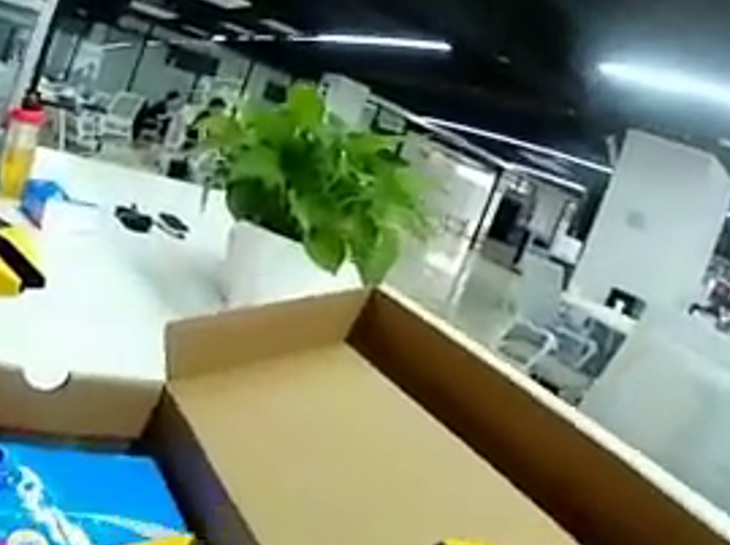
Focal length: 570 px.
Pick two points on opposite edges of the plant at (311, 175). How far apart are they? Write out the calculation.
True span ≈ 31.6 cm
Opposite edges: (219, 117), (404, 235)
Span in pixels = √((404 − 219)² + (235 − 117)²) = 219 px
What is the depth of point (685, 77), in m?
3.114
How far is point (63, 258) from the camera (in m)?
0.763
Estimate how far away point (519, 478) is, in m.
0.272
